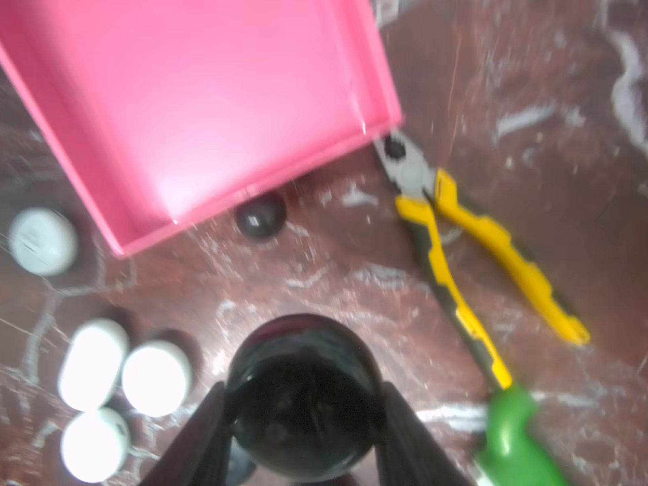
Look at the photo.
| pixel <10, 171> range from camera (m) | 0.22 |
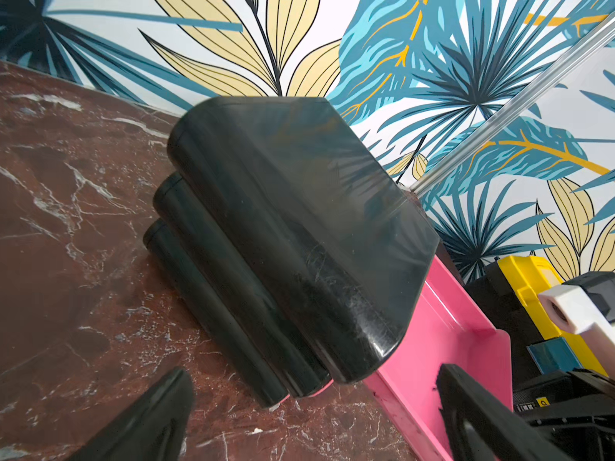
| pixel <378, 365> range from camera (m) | 0.15 |
